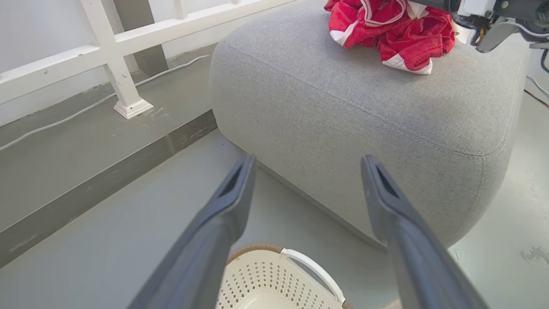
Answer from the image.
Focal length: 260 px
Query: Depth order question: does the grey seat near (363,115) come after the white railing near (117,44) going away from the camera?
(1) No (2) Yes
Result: (1)
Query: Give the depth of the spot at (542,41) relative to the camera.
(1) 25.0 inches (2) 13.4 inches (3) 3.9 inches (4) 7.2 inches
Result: (4)
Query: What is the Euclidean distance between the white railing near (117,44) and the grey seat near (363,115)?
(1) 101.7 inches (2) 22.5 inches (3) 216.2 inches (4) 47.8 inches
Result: (2)
